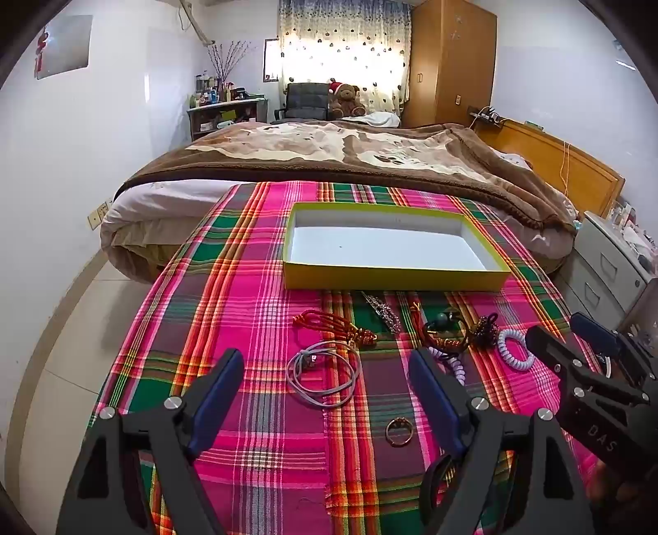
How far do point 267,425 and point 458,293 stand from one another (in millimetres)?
246

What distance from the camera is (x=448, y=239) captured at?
0.358 m

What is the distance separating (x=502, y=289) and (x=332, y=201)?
311 mm

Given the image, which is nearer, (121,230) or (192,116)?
(121,230)

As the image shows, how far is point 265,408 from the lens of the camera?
16.8 centimetres

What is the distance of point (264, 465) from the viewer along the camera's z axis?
0.437ft

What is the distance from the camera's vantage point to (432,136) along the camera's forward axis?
1.449m

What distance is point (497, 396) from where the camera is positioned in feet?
0.562

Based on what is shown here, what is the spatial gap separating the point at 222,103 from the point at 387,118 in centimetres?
156.9

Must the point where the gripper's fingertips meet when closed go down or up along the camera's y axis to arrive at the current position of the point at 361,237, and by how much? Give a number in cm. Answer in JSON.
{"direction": "up", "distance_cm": 9.8}

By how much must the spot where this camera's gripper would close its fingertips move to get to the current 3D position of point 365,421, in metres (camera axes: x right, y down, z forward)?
(0.029, 0.065, 0.033)

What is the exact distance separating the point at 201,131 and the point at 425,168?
2.117m

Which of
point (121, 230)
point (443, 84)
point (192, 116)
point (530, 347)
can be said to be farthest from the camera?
point (192, 116)

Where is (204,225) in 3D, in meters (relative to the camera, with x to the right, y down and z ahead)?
(-0.185, -0.089, 0.348)

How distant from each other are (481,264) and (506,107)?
2036 mm

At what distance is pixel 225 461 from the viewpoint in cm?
13.1

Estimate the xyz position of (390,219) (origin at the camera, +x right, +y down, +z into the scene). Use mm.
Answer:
(98, -97, 365)

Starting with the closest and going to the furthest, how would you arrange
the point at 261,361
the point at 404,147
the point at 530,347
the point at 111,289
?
1. the point at 530,347
2. the point at 261,361
3. the point at 111,289
4. the point at 404,147

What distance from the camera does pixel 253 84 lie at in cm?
194.9

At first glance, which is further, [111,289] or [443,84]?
[443,84]

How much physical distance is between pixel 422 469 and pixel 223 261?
0.292 meters

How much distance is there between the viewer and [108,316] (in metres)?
0.785

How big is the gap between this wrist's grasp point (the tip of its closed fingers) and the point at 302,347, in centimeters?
8.5

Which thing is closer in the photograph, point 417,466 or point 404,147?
point 417,466

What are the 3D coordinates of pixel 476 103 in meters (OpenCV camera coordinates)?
(1.275, -1.519, 1.439)

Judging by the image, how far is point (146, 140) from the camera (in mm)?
1267

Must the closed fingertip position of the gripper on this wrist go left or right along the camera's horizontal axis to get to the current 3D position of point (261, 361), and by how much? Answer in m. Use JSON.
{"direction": "left", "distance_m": 0.052}
